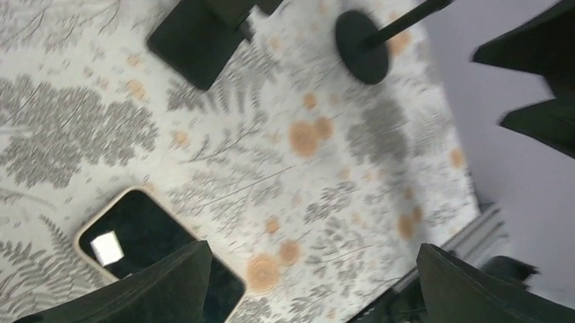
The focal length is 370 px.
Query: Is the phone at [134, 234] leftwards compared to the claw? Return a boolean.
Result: True
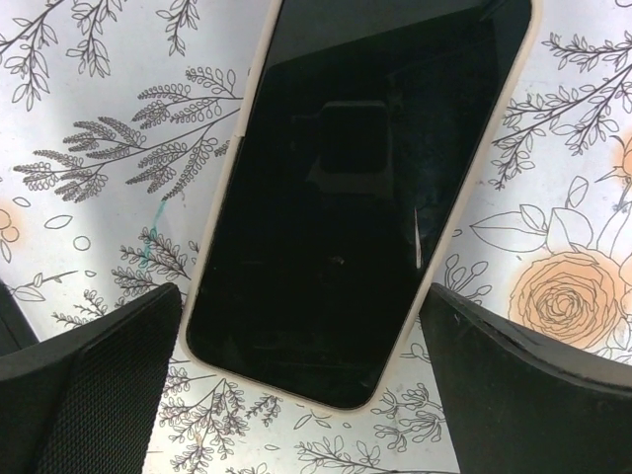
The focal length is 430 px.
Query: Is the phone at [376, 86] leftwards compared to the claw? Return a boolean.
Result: False
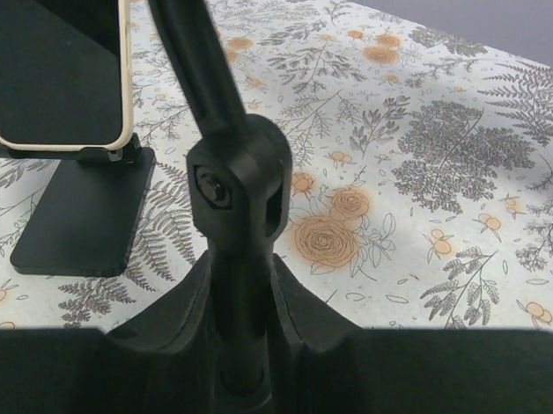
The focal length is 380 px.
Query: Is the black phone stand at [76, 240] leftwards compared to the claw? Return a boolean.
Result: True
